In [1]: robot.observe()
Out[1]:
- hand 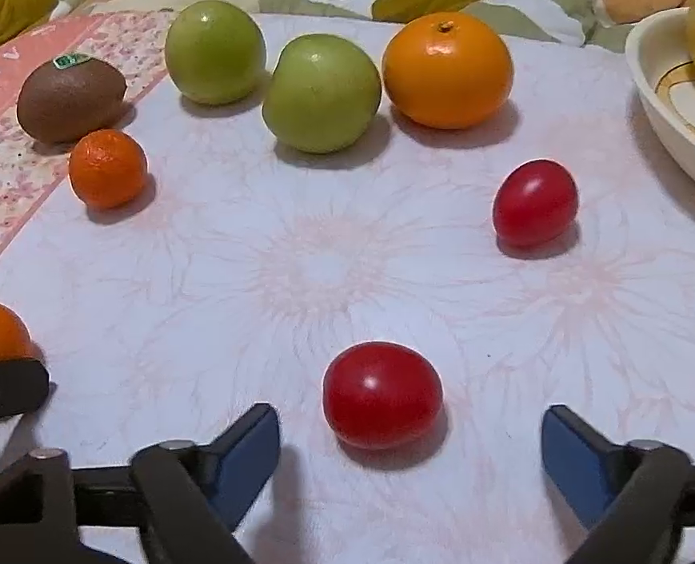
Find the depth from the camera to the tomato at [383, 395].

About 15.6cm

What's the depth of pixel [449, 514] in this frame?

About 15.3cm

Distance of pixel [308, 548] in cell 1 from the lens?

About 15.2cm

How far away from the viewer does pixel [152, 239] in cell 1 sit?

About 23.8cm

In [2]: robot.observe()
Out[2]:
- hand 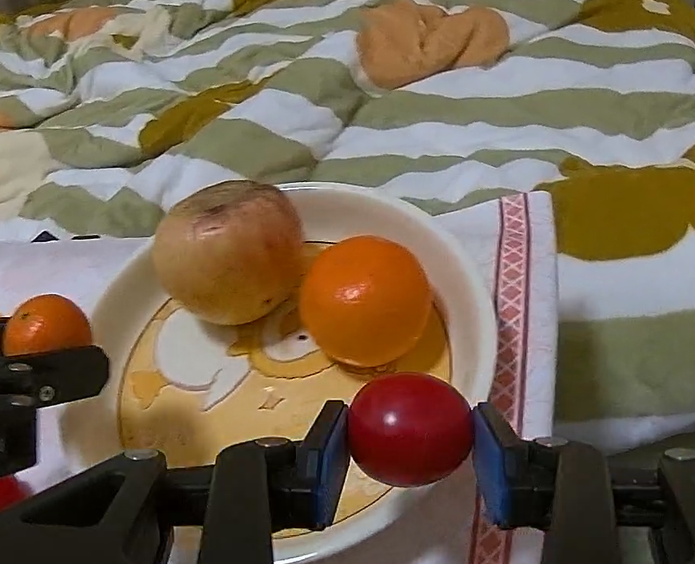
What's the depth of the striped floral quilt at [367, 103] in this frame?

About 76.0cm

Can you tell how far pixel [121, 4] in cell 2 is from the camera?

About 110.4cm

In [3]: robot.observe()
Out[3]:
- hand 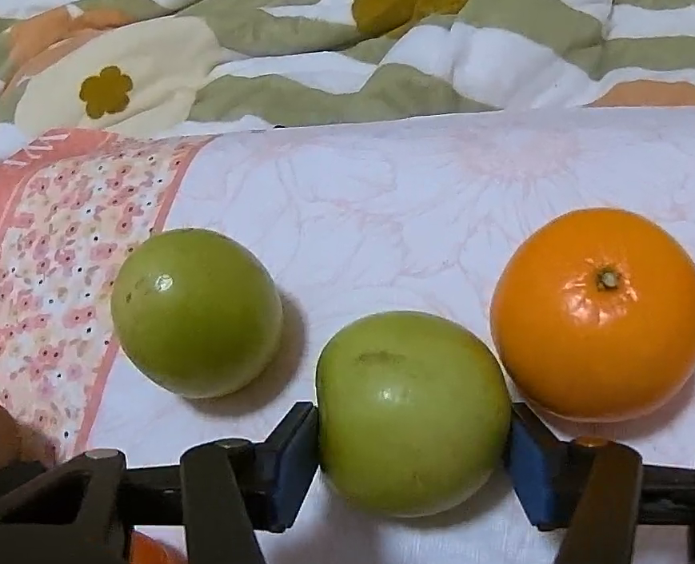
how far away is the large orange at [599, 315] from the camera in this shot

About 13.0cm

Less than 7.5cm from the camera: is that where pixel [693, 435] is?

No

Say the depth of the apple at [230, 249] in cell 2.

About 25.3cm

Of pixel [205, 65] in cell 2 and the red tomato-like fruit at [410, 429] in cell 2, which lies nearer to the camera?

The red tomato-like fruit at [410, 429] in cell 2

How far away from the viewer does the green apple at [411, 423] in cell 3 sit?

About 11.6cm

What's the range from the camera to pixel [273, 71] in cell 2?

About 82.9cm

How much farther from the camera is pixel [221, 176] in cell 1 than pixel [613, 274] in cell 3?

12.9cm

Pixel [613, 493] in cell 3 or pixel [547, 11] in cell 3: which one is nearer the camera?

Pixel [613, 493] in cell 3

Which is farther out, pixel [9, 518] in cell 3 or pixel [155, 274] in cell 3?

Pixel [155, 274] in cell 3

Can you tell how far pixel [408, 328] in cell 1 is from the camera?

About 19.6cm

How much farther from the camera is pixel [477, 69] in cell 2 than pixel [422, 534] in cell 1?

60.7cm

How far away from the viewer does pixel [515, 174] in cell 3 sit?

About 21.3cm

